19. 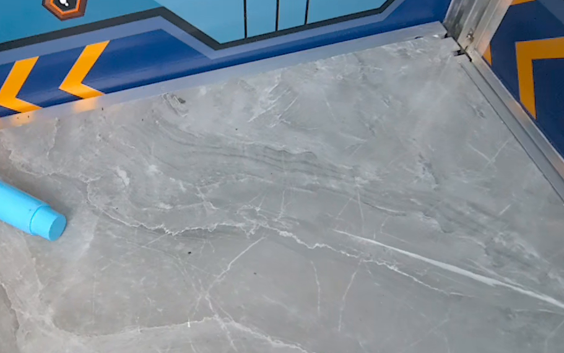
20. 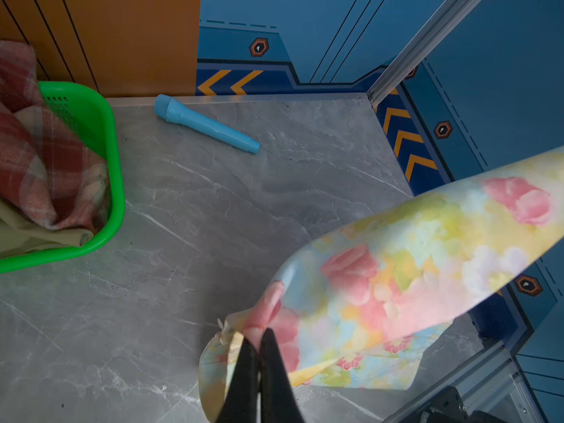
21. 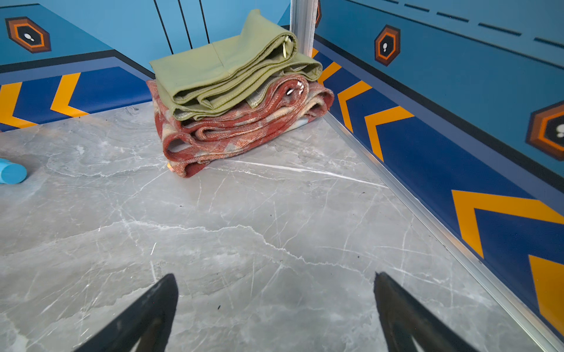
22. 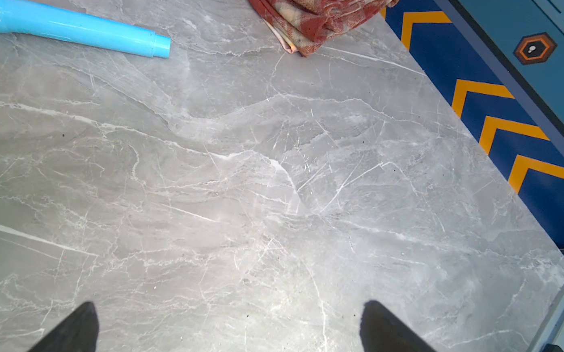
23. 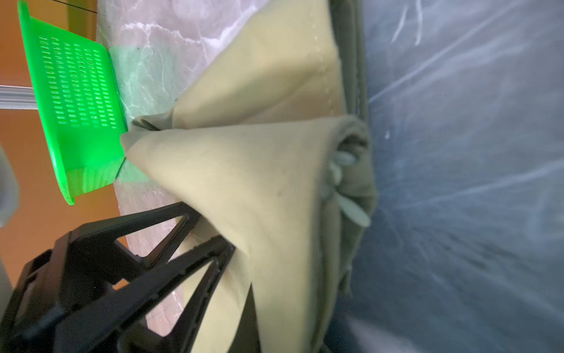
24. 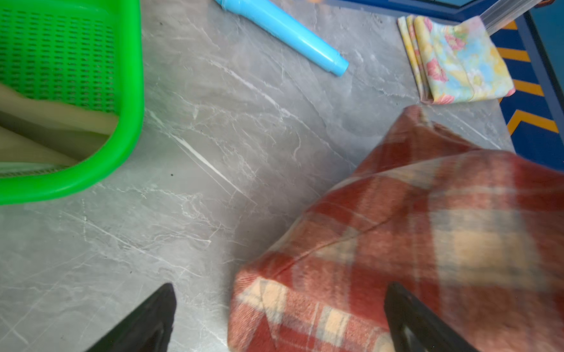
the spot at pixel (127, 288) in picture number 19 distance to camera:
34.6 cm
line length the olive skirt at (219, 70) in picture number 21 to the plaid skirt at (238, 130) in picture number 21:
7.3 cm
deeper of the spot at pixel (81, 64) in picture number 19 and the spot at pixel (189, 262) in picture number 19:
the spot at pixel (81, 64) in picture number 19
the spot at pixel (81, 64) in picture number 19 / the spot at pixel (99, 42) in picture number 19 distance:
3.8 cm
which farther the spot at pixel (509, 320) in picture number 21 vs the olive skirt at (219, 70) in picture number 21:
the olive skirt at (219, 70) in picture number 21
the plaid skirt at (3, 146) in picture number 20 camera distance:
25.2 cm
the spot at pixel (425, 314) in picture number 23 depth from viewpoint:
7.3 cm
